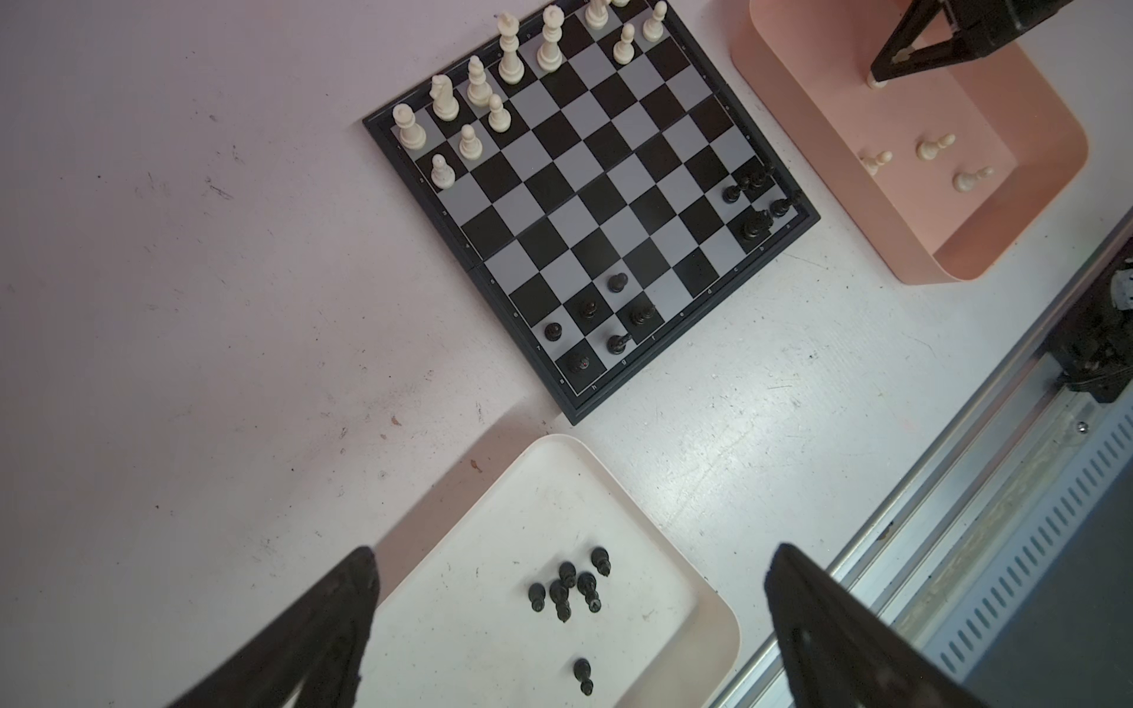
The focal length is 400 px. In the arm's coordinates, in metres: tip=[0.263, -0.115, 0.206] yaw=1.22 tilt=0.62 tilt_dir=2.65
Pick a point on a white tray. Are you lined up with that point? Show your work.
White tray: at (462, 645)
Going straight down, the gripper lands at: (538, 465)
Offset right in the picture ~ -0.051 m
Offset up in the picture ~ -0.111 m
Picture right, in the arm's axes = (cos(yaw), sin(yaw)) = (cos(1.22), sin(1.22)) = (0.344, 0.939)
Picture up, in the arm's axes = (-sin(yaw), cos(yaw)) = (-0.939, 0.344)
Move = offset right * picture right + offset up * picture up = -0.051 * (0.344, 0.939) + (-0.111) * (-0.939, 0.344) = (0.087, -0.086) m
New position = tip + move = (0.263, -0.115) + (0.087, -0.086) = (0.350, -0.201) m
Distance to move = sqrt(0.087**2 + (-0.086)**2) = 0.122 m
Lined up (within 0.02 m)? 0.122 >= 0.02, so no
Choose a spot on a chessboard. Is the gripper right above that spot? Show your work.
Chessboard: at (595, 229)
Going straight down, the gripper lands at: (538, 465)
Offset right in the picture ~ 0.040 m
Offset up in the picture ~ 0.159 m
Picture right, in the arm's axes = (cos(yaw), sin(yaw)) = (cos(1.22), sin(1.22)) = (0.344, 0.939)
Picture up, in the arm's axes = (-sin(yaw), cos(yaw)) = (-0.939, 0.344)
Move = offset right * picture right + offset up * picture up = 0.040 * (0.344, 0.939) + 0.159 * (-0.939, 0.344) = (-0.136, 0.092) m
New position = tip + move = (0.263, -0.115) + (-0.136, 0.092) = (0.127, -0.023) m
Distance to move = sqrt((-0.136)**2 + 0.092**2) = 0.164 m
Lined up (within 0.02 m)? 0.164 >= 0.02, so no
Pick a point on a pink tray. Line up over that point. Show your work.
Pink tray: at (804, 52)
Going straight down, the gripper lands at: (538, 465)
Offset right in the picture ~ 0.230 m
Offset up in the picture ~ 0.328 m
Picture right, in the arm's axes = (cos(yaw), sin(yaw)) = (cos(1.22), sin(1.22)) = (0.344, 0.939)
Picture up, in the arm's axes = (-sin(yaw), cos(yaw)) = (-0.939, 0.344)
Move = offset right * picture right + offset up * picture up = 0.230 * (0.344, 0.939) + 0.328 * (-0.939, 0.344) = (-0.229, 0.329) m
New position = tip + move = (0.263, -0.115) + (-0.229, 0.329) = (0.034, 0.214) m
Distance to move = sqrt((-0.229)**2 + 0.329**2) = 0.401 m
Lined up already (within 0.02 m)? 0.401 >= 0.02, so no
